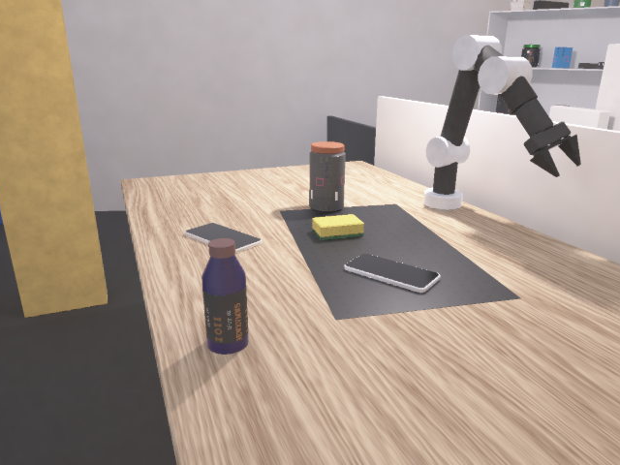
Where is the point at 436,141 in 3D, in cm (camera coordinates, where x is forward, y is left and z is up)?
(108.5, -29.0, 20.7)

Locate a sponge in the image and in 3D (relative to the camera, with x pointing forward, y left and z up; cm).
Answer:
(337, 227), at (92.7, -5.4, 1.0)

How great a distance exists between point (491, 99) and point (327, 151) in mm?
1637

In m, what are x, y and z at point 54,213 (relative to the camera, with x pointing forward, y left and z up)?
(1.797, 0.939, 0.070)

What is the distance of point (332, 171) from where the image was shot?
1056mm

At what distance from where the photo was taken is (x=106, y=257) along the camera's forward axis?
2.440m

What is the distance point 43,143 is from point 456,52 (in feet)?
4.713

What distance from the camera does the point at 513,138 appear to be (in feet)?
3.567

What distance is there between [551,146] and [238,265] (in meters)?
0.650

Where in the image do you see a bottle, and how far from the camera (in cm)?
(225, 299), 54.9 cm

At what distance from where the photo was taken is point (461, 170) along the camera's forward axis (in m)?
1.269

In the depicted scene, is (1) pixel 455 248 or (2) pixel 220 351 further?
(1) pixel 455 248

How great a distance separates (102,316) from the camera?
6.204 feet

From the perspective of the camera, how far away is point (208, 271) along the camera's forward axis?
54.9 cm

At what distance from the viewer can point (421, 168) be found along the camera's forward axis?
56.43 inches

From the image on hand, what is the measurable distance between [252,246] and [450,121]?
527 mm

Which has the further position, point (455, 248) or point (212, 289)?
point (455, 248)

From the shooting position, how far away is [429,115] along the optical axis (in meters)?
1.366

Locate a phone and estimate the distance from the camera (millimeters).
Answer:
(223,232), 949 millimeters

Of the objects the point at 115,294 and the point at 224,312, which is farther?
the point at 115,294
